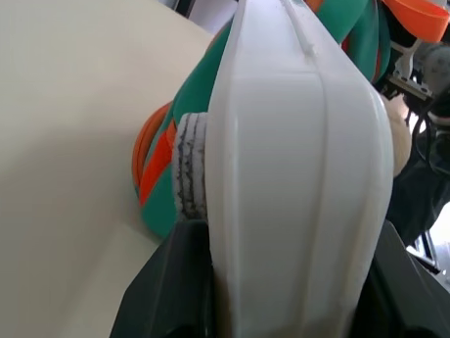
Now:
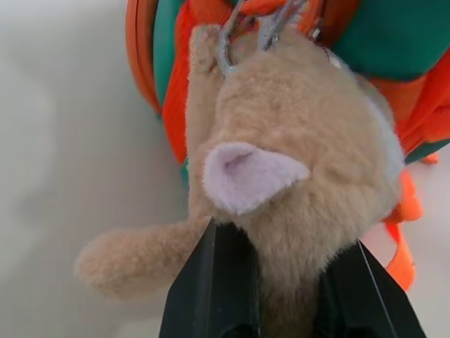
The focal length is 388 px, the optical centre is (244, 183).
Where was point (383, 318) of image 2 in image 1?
on the gripper
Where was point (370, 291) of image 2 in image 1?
on the gripper
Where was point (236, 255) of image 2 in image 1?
on the gripper
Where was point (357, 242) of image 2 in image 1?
on the gripper
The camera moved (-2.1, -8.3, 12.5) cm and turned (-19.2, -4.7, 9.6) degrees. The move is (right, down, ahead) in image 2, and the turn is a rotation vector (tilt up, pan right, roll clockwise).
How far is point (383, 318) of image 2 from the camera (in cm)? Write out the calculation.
Match in image 1: it moves with the camera, so can't triangulate
Estimated depth ≈ 6.1 cm
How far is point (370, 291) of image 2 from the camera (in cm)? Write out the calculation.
Match in image 1: it moves with the camera, so can't triangulate
Estimated depth ≈ 6.3 cm
